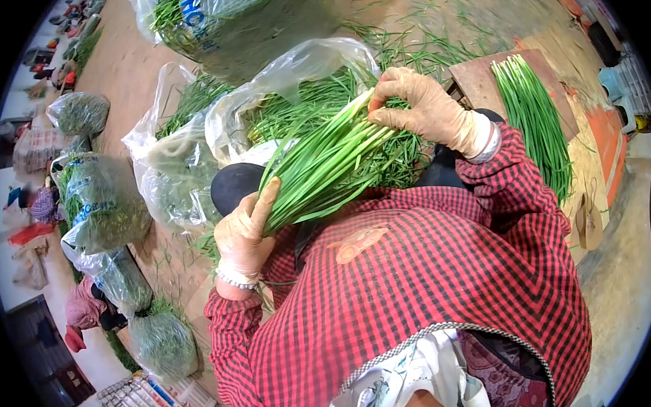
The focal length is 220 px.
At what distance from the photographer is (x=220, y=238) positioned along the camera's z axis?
0.962ft

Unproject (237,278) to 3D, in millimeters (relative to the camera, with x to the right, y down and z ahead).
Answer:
(-132, 111, 300)

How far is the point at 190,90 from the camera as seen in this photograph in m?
0.823

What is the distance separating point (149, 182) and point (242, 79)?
0.500m

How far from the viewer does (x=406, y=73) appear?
0.730 ft

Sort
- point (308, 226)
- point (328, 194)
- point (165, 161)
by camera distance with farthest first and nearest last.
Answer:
point (165, 161), point (308, 226), point (328, 194)

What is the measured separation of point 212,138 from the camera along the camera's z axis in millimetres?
603

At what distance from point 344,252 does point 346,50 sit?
666 mm

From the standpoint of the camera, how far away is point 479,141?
0.626 feet

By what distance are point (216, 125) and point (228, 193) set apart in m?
0.327

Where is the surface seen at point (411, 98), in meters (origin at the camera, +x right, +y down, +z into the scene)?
(0.095, -0.118, 0.214)

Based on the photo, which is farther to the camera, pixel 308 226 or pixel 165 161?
pixel 165 161

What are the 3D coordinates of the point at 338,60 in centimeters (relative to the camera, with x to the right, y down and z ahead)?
(4.3, -50.9, 66.8)

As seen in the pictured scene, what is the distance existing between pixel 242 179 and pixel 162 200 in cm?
34.9

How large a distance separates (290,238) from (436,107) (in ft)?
1.110

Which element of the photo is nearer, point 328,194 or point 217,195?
point 328,194

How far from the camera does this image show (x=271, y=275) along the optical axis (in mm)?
427

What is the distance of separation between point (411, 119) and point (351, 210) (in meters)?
0.216

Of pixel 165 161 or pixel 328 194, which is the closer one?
pixel 328 194

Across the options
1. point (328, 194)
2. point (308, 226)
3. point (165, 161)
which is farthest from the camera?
point (165, 161)

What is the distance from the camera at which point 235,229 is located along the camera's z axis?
0.923 feet

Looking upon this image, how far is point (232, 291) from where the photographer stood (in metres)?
0.295

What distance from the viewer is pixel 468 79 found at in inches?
15.69
